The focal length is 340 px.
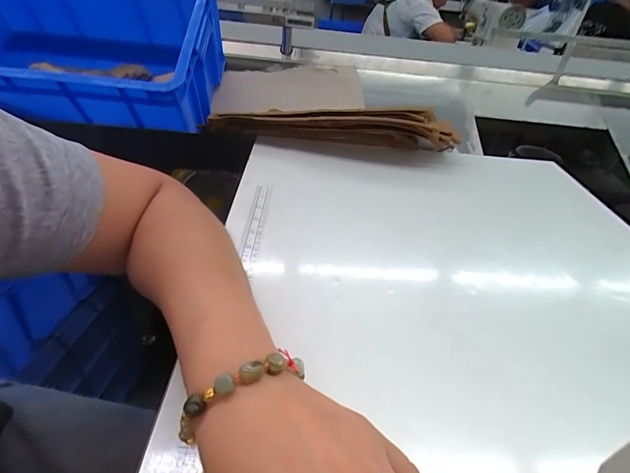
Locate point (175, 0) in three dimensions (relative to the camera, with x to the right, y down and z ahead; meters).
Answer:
(-0.280, -0.472, 0.691)

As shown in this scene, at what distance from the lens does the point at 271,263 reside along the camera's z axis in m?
0.66

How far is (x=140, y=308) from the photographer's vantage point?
93.4 centimetres

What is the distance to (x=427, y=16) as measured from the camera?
1663mm

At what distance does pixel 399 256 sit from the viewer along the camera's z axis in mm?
575

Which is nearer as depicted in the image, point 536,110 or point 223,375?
point 223,375

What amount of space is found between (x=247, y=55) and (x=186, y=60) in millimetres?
362

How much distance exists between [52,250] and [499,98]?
1021 mm

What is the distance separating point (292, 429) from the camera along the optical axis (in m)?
0.17

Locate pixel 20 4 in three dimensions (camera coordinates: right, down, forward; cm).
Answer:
(-61.7, -48.4, 72.0)

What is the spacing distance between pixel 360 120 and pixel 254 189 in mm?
199

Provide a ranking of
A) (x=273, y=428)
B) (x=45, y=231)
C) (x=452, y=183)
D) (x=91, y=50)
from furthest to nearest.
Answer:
(x=91, y=50), (x=452, y=183), (x=45, y=231), (x=273, y=428)

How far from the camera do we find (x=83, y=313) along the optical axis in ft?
2.31

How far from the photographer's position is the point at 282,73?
800mm

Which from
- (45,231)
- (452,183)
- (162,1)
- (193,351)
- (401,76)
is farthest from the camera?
(401,76)

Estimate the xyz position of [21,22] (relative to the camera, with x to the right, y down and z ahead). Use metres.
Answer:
(-0.633, -0.461, 0.742)

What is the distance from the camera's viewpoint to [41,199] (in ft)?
0.73

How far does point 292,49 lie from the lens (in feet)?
2.73

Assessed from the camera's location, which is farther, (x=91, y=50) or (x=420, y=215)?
(x=91, y=50)

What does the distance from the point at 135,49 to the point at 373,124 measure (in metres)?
0.63

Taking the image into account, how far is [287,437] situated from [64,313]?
26.66 inches

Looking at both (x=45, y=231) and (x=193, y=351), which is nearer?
(x=193, y=351)

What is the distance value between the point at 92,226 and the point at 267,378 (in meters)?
0.17
